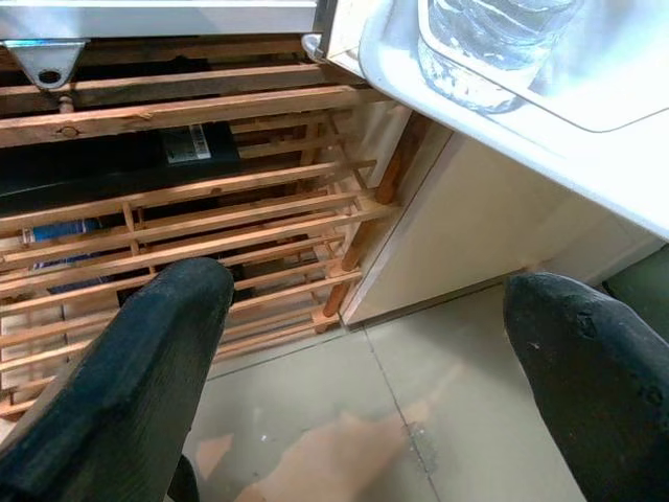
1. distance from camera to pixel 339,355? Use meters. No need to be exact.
0.88
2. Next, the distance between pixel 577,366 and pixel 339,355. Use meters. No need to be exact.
0.83
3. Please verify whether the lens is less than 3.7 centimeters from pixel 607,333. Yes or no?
No.
